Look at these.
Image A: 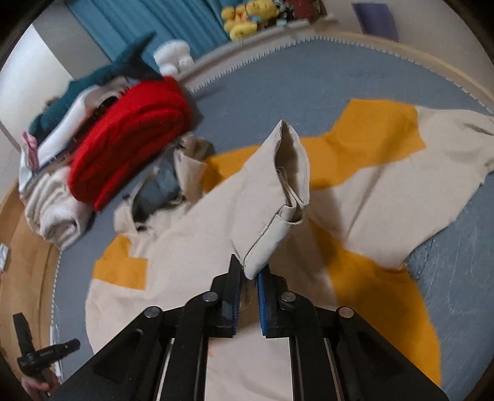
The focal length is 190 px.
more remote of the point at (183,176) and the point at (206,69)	point at (206,69)
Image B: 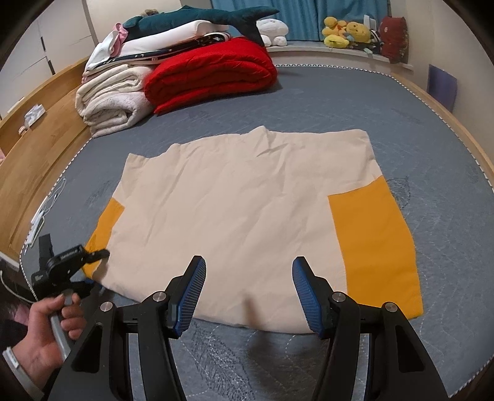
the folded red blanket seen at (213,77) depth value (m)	0.62
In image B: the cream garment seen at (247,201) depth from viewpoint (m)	0.33
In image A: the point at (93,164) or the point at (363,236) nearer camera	point at (363,236)
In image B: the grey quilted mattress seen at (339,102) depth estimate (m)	0.54
